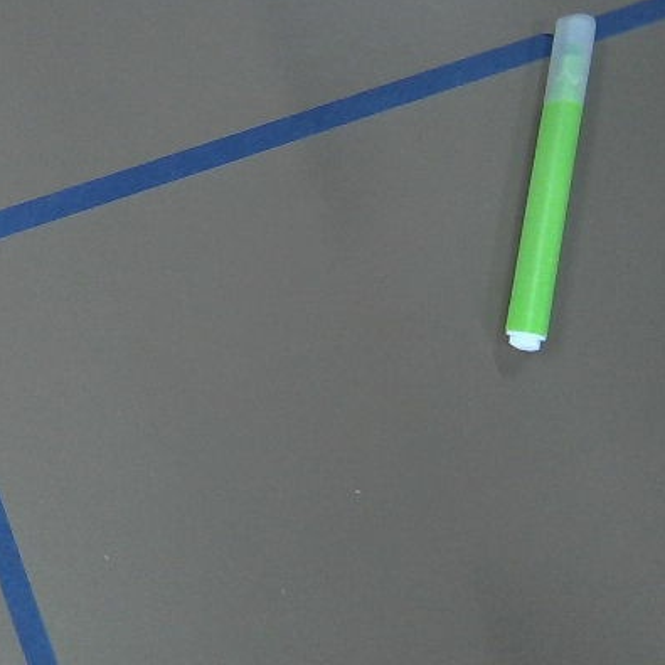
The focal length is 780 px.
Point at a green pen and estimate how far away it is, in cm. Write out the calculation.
Pixel: (574, 32)
Edge pixels: (523, 348), (579, 15)
Apparent size = √((579 − 523)² + (348 − 15)²) = 338 px
Actual size ≈ 13.5 cm
Distance = focal length × actual size / apparent size = 780 × 13.5 / 338 = 31.2 cm
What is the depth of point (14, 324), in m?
0.29
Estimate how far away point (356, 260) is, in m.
0.31
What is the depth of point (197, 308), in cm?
30.2
